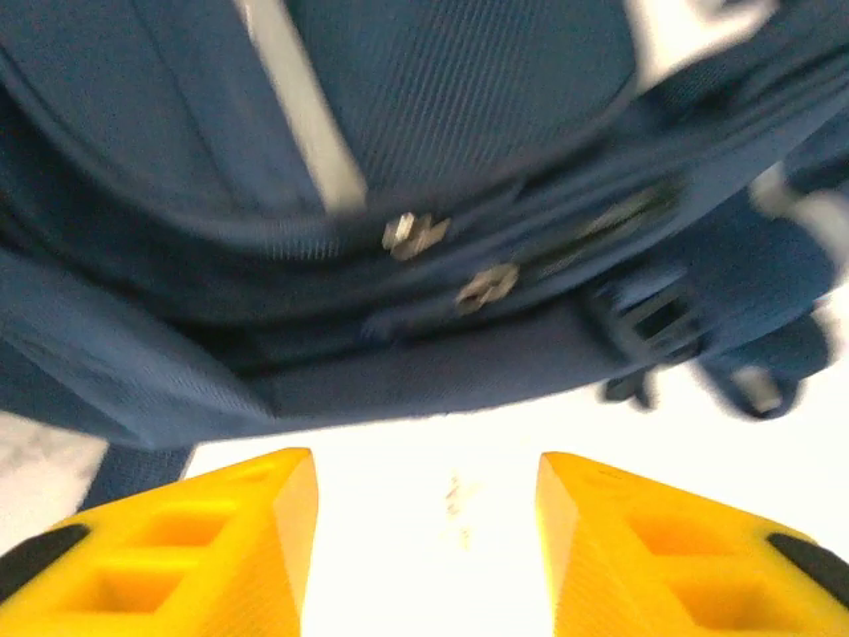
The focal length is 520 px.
The dark strap at pixel 130,471 lies ahead of the gripper tips, along the gripper axis, by 4.8 centimeters.
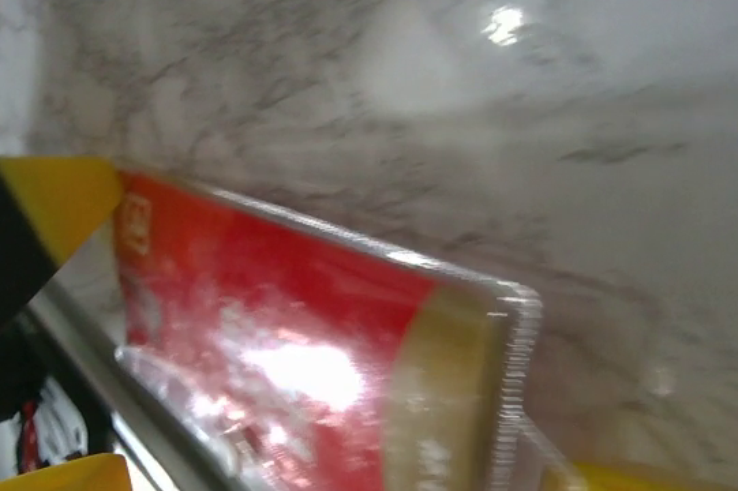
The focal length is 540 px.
The red packet lies ahead of the gripper tips, along the gripper axis, by 2.6 centimeters.
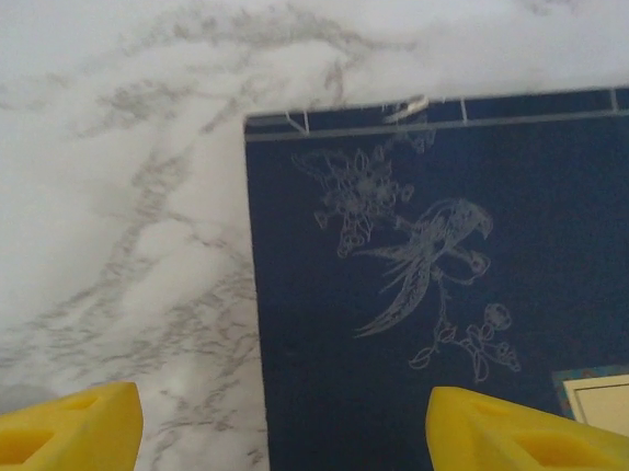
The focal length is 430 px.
The navy book at pixel 444,242 lies ahead of the gripper tips, along the gripper axis, by 4.7 centimeters.
